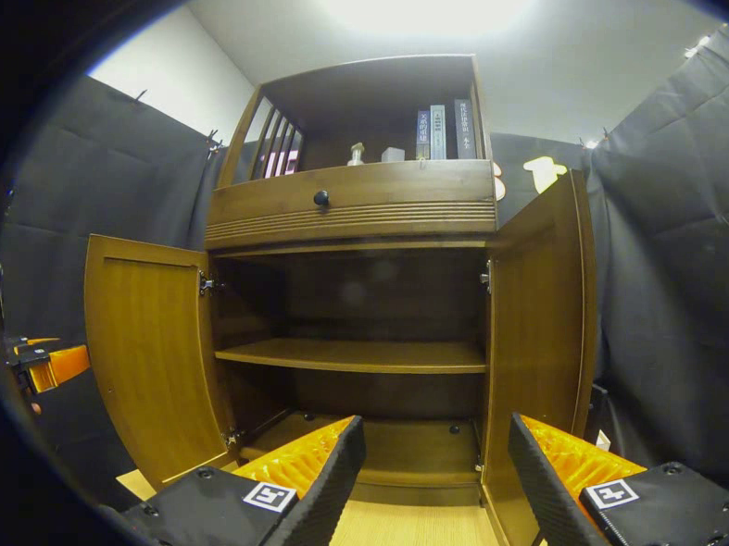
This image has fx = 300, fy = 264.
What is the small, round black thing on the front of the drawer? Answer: A drawer knob
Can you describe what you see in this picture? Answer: A brown wooden cabinet stands with both doors open and its shelves empty, with a few books and small items in the open space above its drawer, and orange-padded gripper fingers in the foreground.
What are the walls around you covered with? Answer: Dark fabric curtains
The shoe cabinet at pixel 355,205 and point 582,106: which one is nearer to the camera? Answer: shoe cabinet at pixel 355,205
